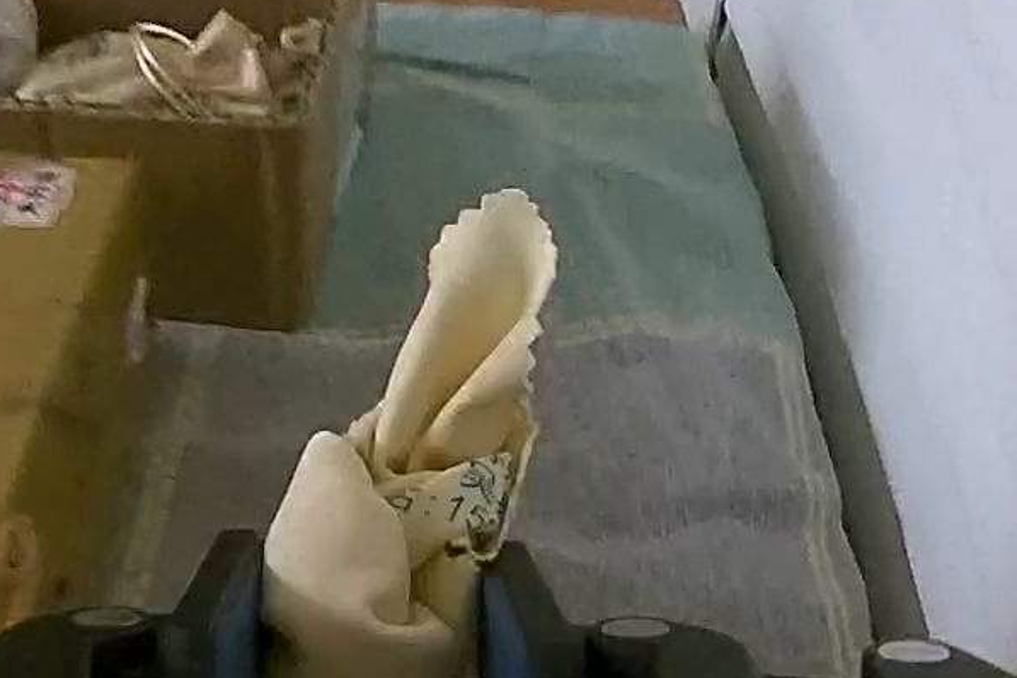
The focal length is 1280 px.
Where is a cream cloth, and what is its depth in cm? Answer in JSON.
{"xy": [394, 508], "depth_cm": 13.8}
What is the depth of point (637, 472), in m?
0.27
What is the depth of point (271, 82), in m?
0.36
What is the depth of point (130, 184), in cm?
27.1
